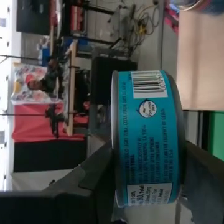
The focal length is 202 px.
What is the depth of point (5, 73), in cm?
342.2
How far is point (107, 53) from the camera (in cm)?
292.1
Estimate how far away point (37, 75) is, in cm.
342.3
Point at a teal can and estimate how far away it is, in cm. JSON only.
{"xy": [144, 137], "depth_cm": 8.6}
